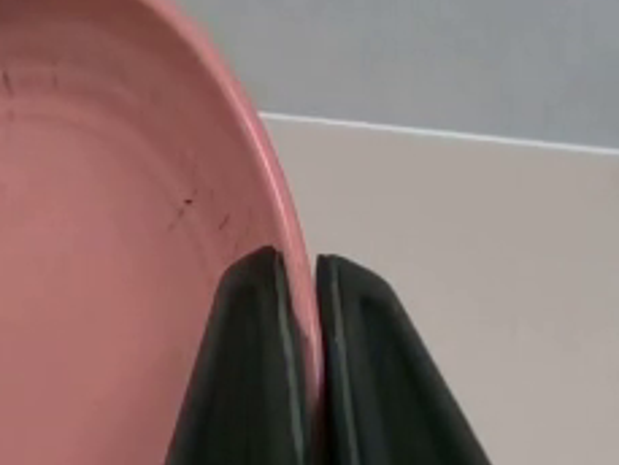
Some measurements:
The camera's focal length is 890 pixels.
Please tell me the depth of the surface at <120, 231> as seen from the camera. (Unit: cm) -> Looks like 17.6 centimetres.
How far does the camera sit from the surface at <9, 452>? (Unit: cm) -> The camera is 17.7 centimetres from the surface at <9, 452>.
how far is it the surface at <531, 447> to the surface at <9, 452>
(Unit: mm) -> They're about 348 millimetres apart.
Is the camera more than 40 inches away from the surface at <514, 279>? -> No
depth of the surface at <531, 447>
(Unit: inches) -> Its depth is about 18.4 inches.
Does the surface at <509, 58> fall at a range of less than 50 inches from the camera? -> Yes
